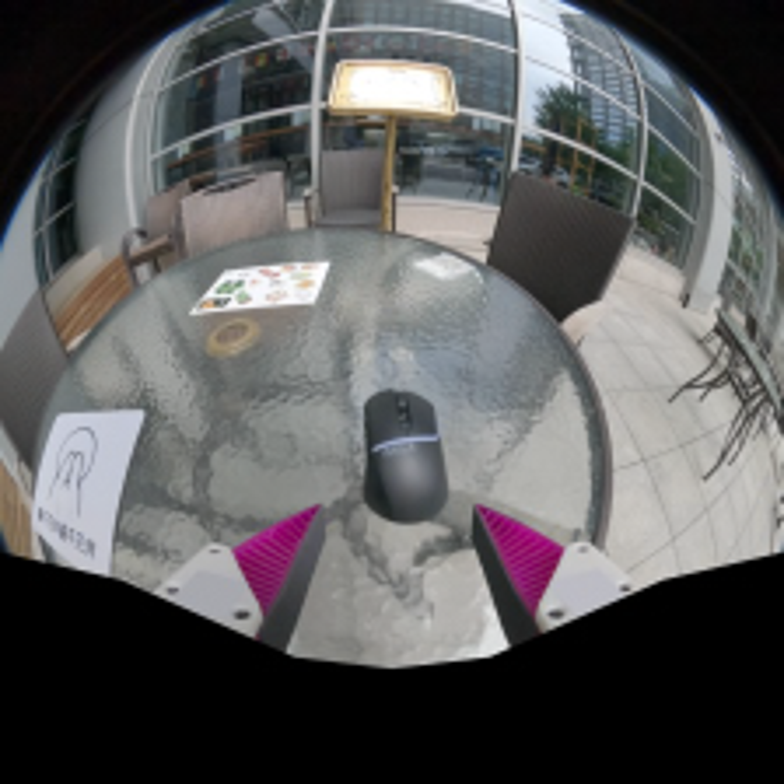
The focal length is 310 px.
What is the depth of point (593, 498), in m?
0.218
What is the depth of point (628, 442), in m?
1.193
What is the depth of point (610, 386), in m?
1.470
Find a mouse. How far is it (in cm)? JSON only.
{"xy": [407, 470], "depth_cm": 20.5}
